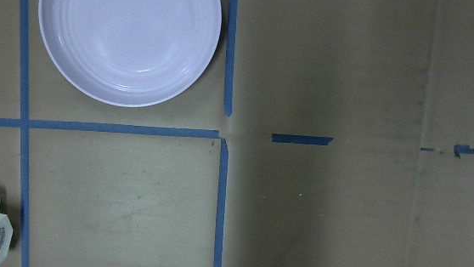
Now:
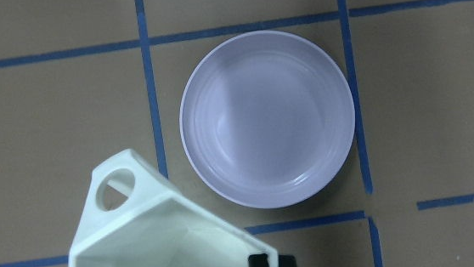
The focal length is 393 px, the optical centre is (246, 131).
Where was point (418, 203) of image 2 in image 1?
[273, 135]
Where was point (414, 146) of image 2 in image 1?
[281, 78]
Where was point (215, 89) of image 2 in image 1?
out of view
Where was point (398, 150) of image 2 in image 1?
[265, 78]
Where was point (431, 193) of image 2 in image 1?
[289, 128]
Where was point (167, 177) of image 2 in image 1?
[28, 56]
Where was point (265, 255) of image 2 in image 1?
on the gripper
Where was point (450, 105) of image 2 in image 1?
[327, 44]
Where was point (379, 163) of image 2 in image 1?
[243, 87]
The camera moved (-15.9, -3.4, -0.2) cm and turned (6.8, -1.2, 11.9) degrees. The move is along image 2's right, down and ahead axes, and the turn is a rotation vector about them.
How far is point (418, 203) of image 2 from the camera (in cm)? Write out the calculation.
In image 1: (273, 135)
Lens distortion: small
Corrected for the turn = (273, 135) rotated by (-6.8, 1.2, -11.9) degrees = (287, 175)
Disparity in x = 287 - 418 = -131 px
Pixels from centre = 287 - 246 = 41 px
Depth = (focal length × move right - pixels from centre × move ahead) / disparity = (393 × (-15.9) - 41 × (-0.2)) / (-131) = (-6248.7 - (-8.2)) / (-131) = -6240.5 / (-131) = 47.6 cm
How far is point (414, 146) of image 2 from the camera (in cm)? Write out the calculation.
In image 1: (281, 78)
Lens distortion: small
Corrected for the turn = (281, 78) rotated by (-6.8, 1.2, -11.9) degrees = (282, 118)
Disparity in x = 282 - 414 = -132 px
Pixels from centre = 282 - 246 = 36 px
Depth = (focal length × move right - pixels from centre × move ahead) / disparity = (393 × (-15.9) - 36 × (-0.2)) / (-132) = (-6248.7 - (-7.2)) / (-132) = -6241.5 / (-132) = 47.3 cm
